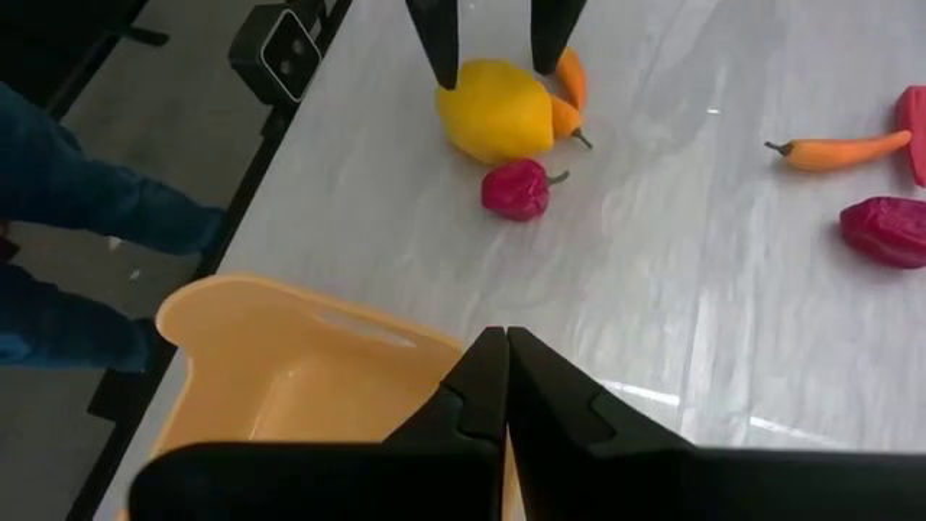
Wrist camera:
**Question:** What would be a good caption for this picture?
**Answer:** A gripper reaches over colorful produce on a pale table beside an orange bin.

**Question:** Say the depth of the pale yellow basket seen at <275, 384>. Give it in inches. Format: JSON
**Answer:** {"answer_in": 9.5}

**Question:** What two moves in the plane normal to the approach direction would put the TCP in line with the pale yellow basket seen at <275, 384> in inches? Format: JSON Count right and up as positive.
**Answer:** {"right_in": -4.2, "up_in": -3.4}

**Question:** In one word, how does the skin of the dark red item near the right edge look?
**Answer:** Wrinkled

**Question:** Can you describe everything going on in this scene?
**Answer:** Black gripper fingers hang over a pale, shiny work surface with a yellow lemon-like item and several orange and dark red pepper-like items on it. An orange plastic bin sits at the lower left, and a red object is partly cut off at the right edge. Beyond the table's dark edge there is a gray floor, some blue fabric and a small dark device.

**Question:** How far must I push the gripper forward so the fingertips line up with the fruit seen at <497, 110> in inches? Format: JSON
**Answer:** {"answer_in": 5.9}

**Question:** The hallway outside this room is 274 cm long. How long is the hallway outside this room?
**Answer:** The hallway outside this room is 274 cm long.

